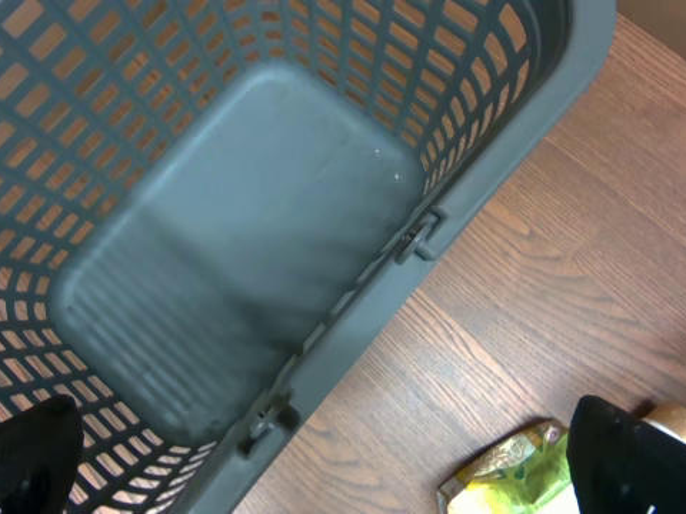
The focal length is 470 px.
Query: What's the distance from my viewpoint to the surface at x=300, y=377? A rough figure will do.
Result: The camera is 0.19 m from the surface at x=300, y=377.
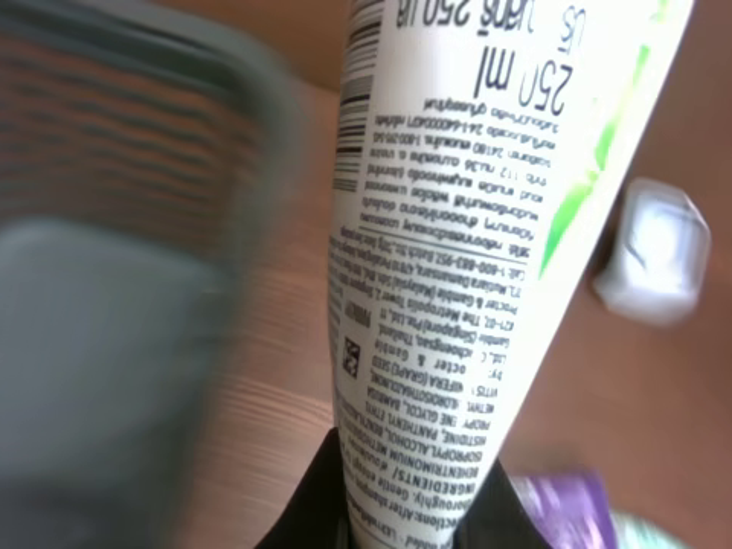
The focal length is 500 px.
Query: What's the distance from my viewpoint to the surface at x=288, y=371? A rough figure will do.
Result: The camera is 0.49 m from the surface at x=288, y=371.
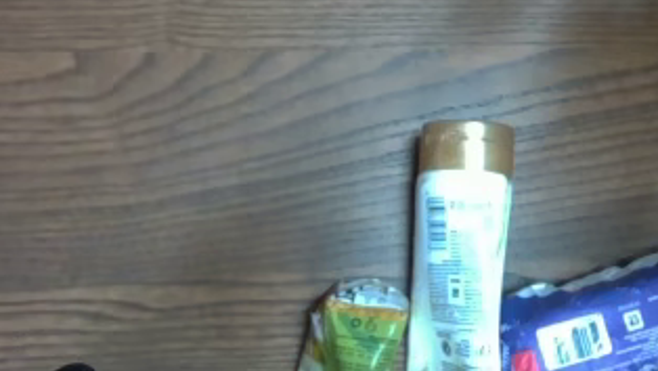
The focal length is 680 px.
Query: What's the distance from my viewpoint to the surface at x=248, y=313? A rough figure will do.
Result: The camera is 0.37 m from the surface at x=248, y=313.
